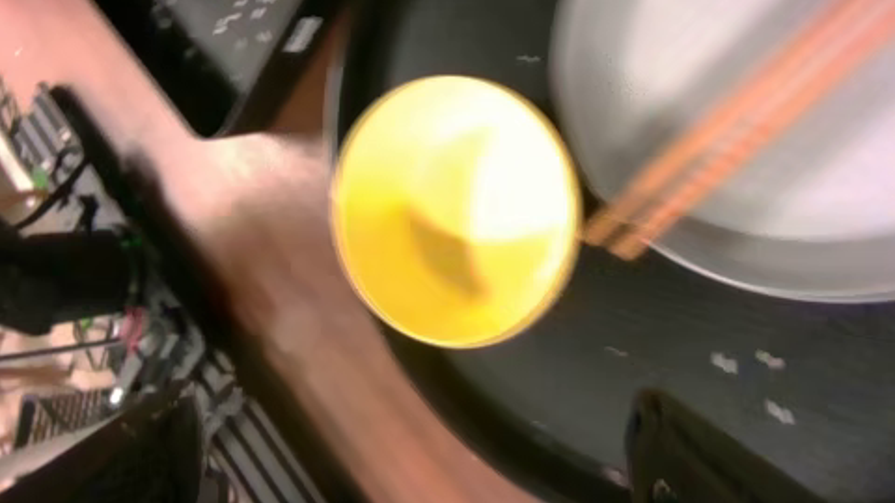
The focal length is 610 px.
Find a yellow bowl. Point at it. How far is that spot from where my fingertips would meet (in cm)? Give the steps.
Where the fingertips would meet: at (403, 414), depth ≈ 9.5 cm
Yellow bowl: at (454, 187), depth ≈ 31.6 cm
Forward = object depth − fingertip depth = 31.6 − 9.5 = 22.1 cm
Right of the fingertips ≈ 2.6 cm
Down from the fingertips ≈ -3.8 cm
Distance = √(forward² + right² + down²) = √(22.1² + 2.6² + (-3.8)²) = 22.6 cm
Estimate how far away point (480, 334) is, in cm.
26.5
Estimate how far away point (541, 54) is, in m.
0.296
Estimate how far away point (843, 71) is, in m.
0.207
